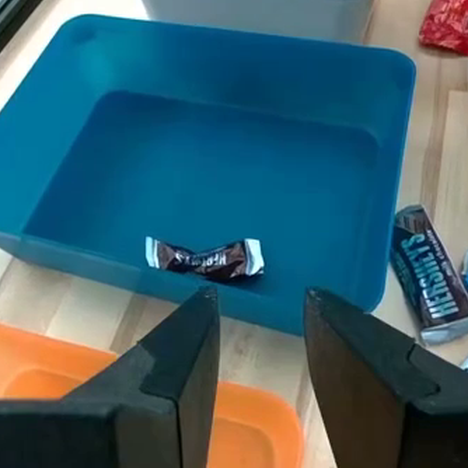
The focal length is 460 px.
the orange tray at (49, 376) horizontal side vs hand ... left
the dark wrapper lateral offset from jaws ... left 2.1cm
lens-to-orange tray distance ... 27.2cm
the orange tray vertical offset from gripper line, end-effector frame ... down 12.2cm
remaining stroke from the gripper tips to the dark wrapper ... 16.3cm
